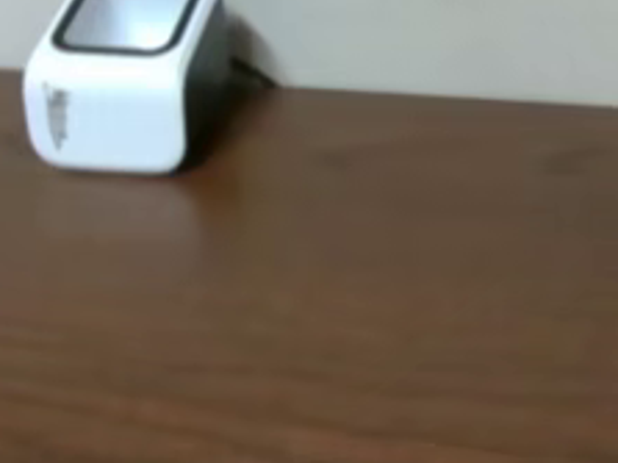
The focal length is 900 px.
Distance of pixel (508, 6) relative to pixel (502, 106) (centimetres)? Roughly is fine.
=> The straight-line distance between pixel (502, 106) and pixel (508, 6) is 7 centimetres.
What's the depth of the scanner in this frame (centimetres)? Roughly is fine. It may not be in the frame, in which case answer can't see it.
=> In camera coordinates, the scanner has a depth of 50 centimetres.
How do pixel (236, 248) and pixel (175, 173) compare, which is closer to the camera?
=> The nearer to the camera, of pixel (236, 248) and pixel (175, 173), is pixel (236, 248).
